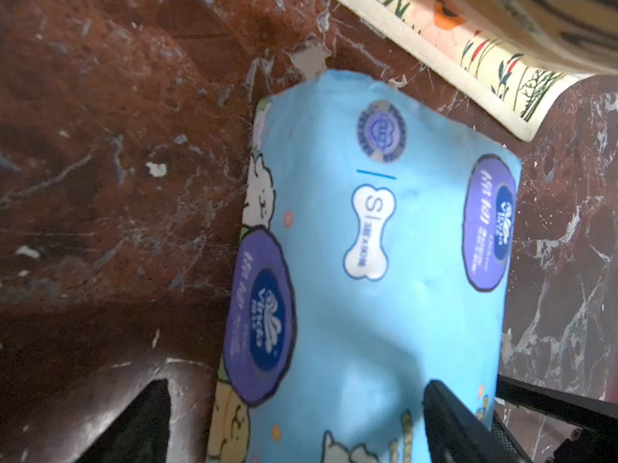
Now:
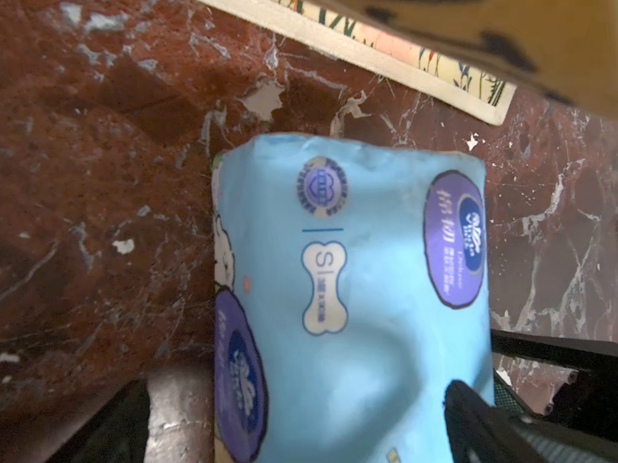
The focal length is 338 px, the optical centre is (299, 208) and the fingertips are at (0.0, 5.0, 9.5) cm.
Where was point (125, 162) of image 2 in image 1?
[170, 87]
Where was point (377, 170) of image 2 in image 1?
[434, 130]
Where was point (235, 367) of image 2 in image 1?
[258, 305]
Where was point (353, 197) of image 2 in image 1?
[409, 149]
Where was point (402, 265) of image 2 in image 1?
[442, 230]
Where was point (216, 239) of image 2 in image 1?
[251, 180]
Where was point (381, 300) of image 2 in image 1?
[419, 259]
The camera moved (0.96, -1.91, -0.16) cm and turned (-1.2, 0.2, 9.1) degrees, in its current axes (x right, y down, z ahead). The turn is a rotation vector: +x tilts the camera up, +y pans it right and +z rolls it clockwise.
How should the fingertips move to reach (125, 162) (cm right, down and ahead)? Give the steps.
Match in image 1: (170, 87)
Lens distortion: small
Without the rotation = (170, 87) rotated by (1.2, -0.2, -9.1) degrees = (149, 101)
Parallax in y = 101 - 162 = -61 px
Pixels from centre = 101 - 208 = -107 px
Depth = (focal length * move down - pixels from centre * move ahead) / parallax = (338 * (-1.91) - (-107) * (-0.16)) / (-61) = (-645.58 - 17.12) / (-61) = -662.7 / (-61) = 10.9 cm
Right of the camera = (x - centre x) * depth / focal length = (125 - 299) * 10.9 / 338 = -5.6 cm
Down from the camera = (y - centre y) * depth / focal length = (162 - 208) * 10.9 / 338 = -1.5 cm
Offset = (right, down, depth) - fingertips = (-5.6, -1.5, 10.9) - (0.0, 5.0, 9.5) = (-5.6, -6.5, 1.4) cm
Between the fingers? no
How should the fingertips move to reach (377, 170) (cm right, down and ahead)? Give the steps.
Match in image 1: (434, 130)
Lens distortion: small
Without the rotation = (434, 130) rotated by (1.2, -0.2, -9.1) degrees = (419, 102)
Parallax in y = 102 - 170 = -68 px
Pixels from centre = 102 - 208 = -106 px
Depth = (focal length * move down - pixels from centre * move ahead) / parallax = (338 * (-1.91) - (-106) * (-0.16)) / (-68) = (-645.58 - 16.96) / (-68) = -662.54 / (-68) = 9.7 cm
Right of the camera = (x - centre x) * depth / focal length = (377 - 299) * 9.7 / 338 = 2.2 cm
Down from the camera = (y - centre y) * depth / focal length = (170 - 208) * 9.7 / 338 = -1.1 cm
Offset = (right, down, depth) - fingertips = (2.2, -1.1, 9.7) - (0.0, 5.0, 9.5) = (2.2, -6.1, 0.2) cm
Between the fingers? no
